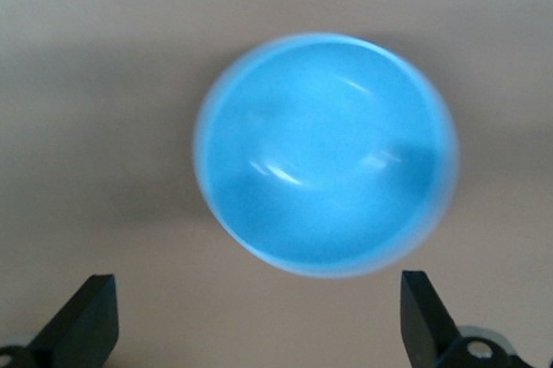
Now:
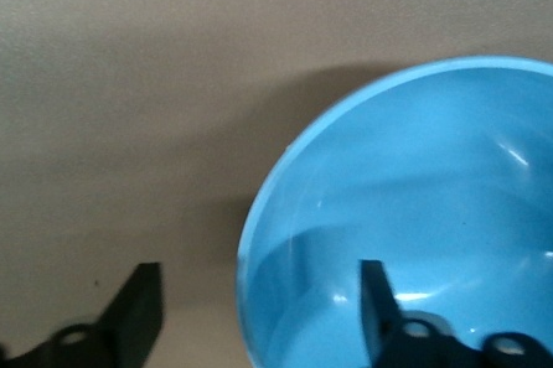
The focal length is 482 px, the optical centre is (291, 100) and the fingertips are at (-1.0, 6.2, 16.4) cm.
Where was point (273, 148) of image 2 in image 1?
[218, 88]
